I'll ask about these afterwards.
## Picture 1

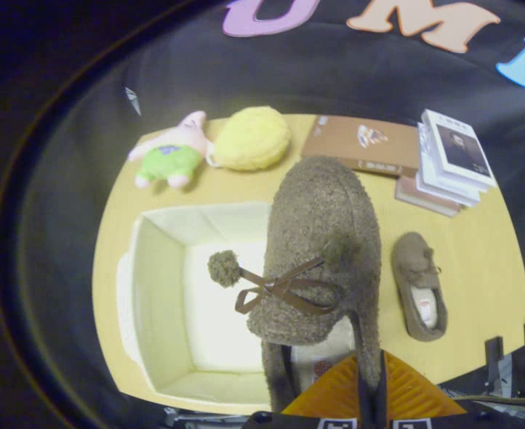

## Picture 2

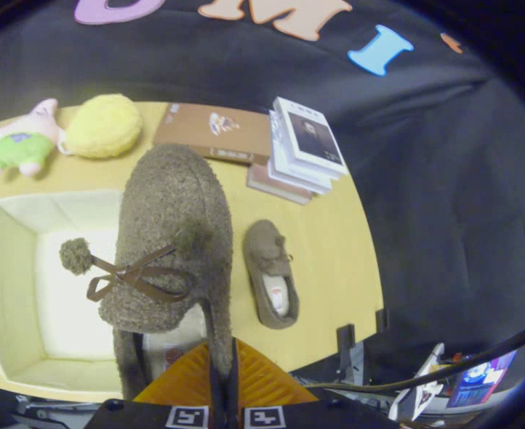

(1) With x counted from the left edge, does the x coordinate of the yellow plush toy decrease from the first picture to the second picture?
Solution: Yes
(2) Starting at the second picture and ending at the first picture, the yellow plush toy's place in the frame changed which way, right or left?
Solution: Right
